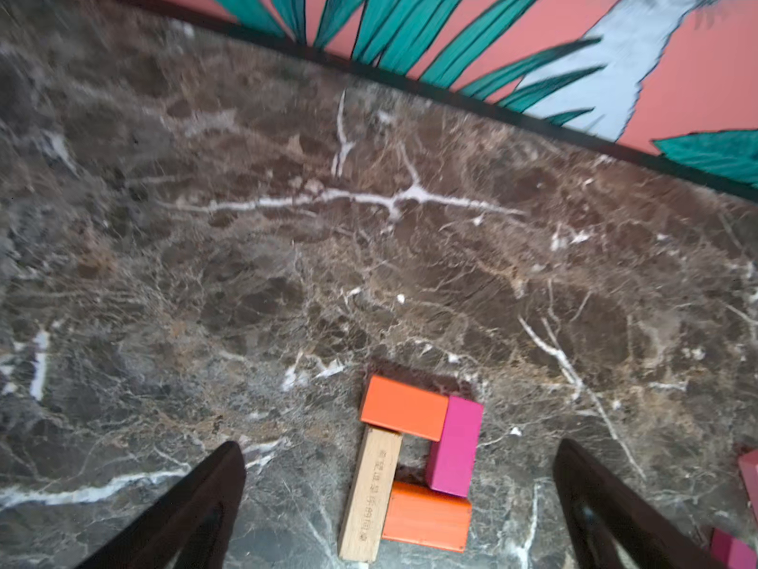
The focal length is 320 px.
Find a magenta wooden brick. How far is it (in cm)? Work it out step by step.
Pixel: (449, 469)
Opposite edges: (436, 442), (476, 450)
Apparent size = √((476 - 436)² + (450 - 442)²) = 41 px
Actual size ≈ 3.1 cm
Distance from the camera = focal length × actual size / apparent size = 320 × 3.1 / 41 = 24.2 cm
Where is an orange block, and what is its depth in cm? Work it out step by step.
Pixel: (427, 518)
Opposite edges: (387, 509), (469, 525)
Apparent size = √((469 - 387)² + (525 - 509)²) = 84 px
Actual size ≈ 5.9 cm
Distance from the camera = focal length × actual size / apparent size = 320 × 5.9 / 84 = 22.5 cm
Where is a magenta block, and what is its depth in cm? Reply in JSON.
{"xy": [730, 550], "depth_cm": 26.6}
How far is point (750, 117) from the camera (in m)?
0.309
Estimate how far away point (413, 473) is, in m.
0.234
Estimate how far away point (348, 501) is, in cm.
21.4
